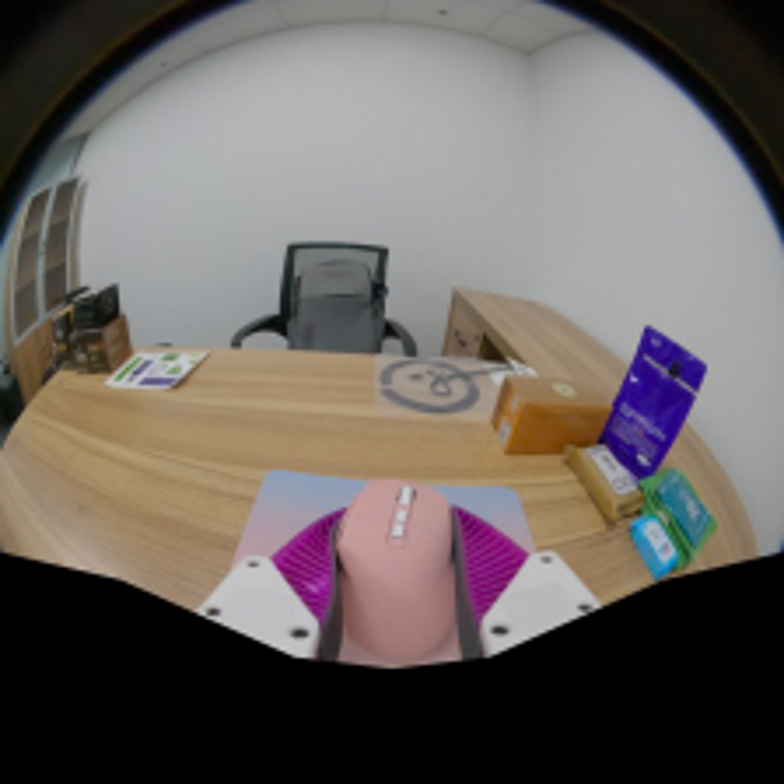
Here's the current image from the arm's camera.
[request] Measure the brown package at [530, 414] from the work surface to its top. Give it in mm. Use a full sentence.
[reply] The brown package at [530, 414] stands 77 millimeters high.
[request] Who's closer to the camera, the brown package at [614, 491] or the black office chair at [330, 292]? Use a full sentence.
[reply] The nearer to the camera, of the brown package at [614, 491] and the black office chair at [330, 292], is the brown package.
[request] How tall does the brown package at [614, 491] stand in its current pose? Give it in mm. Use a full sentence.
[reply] The brown package at [614, 491] rises 34 millimeters from the work surface.
